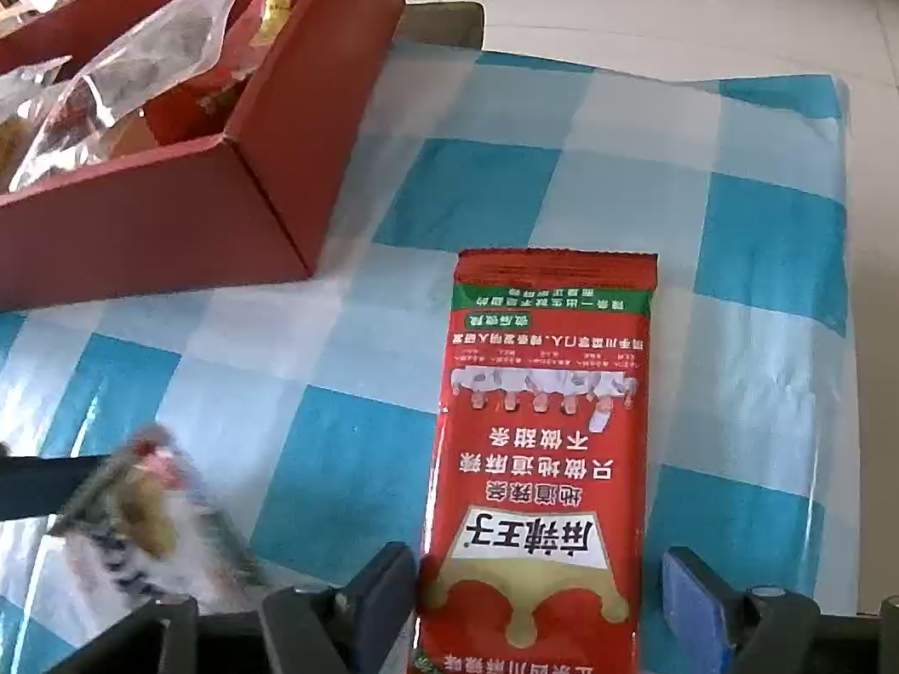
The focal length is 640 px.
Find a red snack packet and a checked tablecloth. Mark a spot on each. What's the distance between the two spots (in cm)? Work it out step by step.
Red snack packet: pixel (541, 484), depth ≈ 15.0 cm
Checked tablecloth: pixel (529, 195), depth ≈ 21.5 cm
Gap in the image plane ≈ 9.3 cm
Depth gap = 21.5 - 15.0 = 6.5 cm
Distance = sqrt(gap in the image plane^2 + depth gap^2) = sqrt(9.3^2 + 6.5^2) = 11.3 cm
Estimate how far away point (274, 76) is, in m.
0.162
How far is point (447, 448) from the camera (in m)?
0.155
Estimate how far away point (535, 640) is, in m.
0.138
